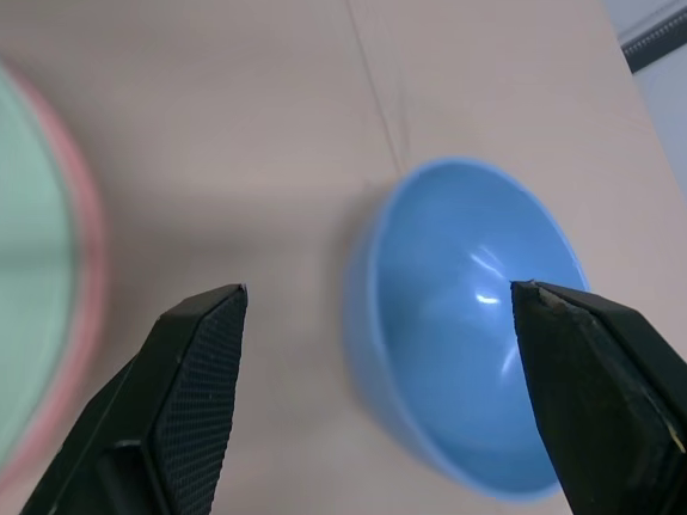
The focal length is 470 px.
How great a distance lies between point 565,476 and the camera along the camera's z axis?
3.06 inches

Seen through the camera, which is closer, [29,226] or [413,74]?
[29,226]

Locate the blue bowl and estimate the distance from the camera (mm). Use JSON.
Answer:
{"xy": [470, 322], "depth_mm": 271}

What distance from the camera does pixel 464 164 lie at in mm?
241

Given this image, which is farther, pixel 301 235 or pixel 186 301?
pixel 301 235

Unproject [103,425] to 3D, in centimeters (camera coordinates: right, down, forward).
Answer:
(-3.1, 2.2, 6.0)

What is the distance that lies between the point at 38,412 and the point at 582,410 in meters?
0.150

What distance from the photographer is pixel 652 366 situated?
6.4 cm

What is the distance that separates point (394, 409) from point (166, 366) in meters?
0.128

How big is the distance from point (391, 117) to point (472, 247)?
0.100m

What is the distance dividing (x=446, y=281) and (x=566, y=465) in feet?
0.617

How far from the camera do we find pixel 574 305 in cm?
8.0

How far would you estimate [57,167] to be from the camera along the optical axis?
166 mm

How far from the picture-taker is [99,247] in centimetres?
16.6

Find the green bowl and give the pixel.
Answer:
[2, 310]

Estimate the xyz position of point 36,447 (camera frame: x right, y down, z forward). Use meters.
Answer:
(-0.093, 0.058, 0.140)

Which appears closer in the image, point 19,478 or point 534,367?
point 534,367

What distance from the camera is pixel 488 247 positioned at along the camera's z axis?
27.2 cm

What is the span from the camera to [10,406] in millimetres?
139
